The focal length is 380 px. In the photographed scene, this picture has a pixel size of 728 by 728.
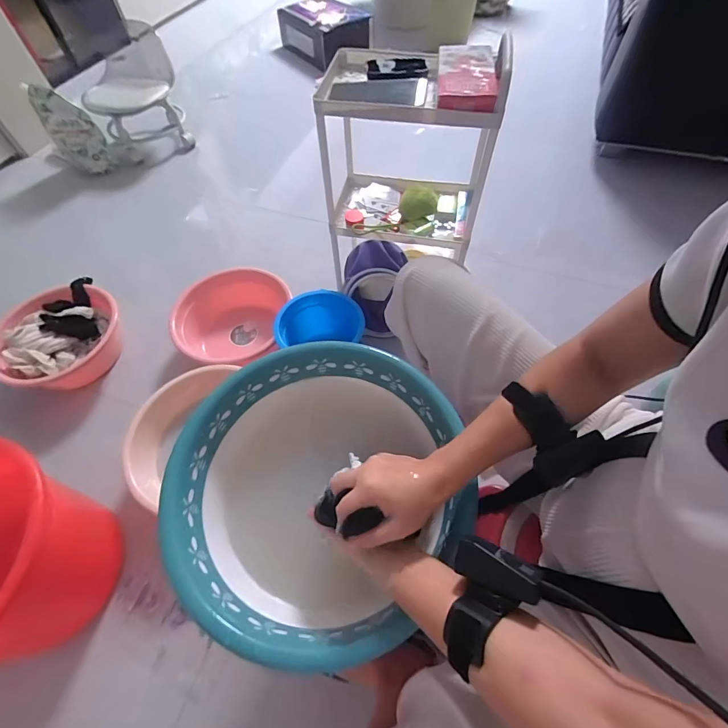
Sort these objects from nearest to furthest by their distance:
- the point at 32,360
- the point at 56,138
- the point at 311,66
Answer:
the point at 32,360 → the point at 56,138 → the point at 311,66

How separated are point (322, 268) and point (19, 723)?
4.550 feet

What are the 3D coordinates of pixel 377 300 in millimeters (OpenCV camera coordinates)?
(38, -173, 1024)

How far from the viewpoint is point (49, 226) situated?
1507 millimetres

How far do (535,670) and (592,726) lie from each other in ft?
0.13

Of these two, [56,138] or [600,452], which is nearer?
[600,452]

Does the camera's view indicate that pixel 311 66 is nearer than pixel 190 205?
No

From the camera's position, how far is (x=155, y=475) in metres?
0.75

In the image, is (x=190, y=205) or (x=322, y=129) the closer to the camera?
(x=322, y=129)

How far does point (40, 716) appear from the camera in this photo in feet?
2.65

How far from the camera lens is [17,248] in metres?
1.47

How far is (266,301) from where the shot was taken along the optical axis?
1.05 m

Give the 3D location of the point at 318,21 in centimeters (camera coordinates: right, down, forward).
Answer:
(-23.4, -177.0, 194.7)

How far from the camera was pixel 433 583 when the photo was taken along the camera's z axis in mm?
347

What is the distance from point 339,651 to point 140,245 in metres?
1.89

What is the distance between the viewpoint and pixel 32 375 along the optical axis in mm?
909

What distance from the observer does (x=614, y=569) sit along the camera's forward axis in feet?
1.09

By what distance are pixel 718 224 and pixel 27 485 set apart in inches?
35.08

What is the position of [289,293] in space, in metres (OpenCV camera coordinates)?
(-0.209, -0.196, 1.051)

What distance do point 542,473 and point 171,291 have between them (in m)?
1.97

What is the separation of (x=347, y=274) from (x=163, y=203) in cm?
119.7

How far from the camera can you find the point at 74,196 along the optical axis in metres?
1.51

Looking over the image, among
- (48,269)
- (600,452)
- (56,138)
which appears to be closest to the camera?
(600,452)
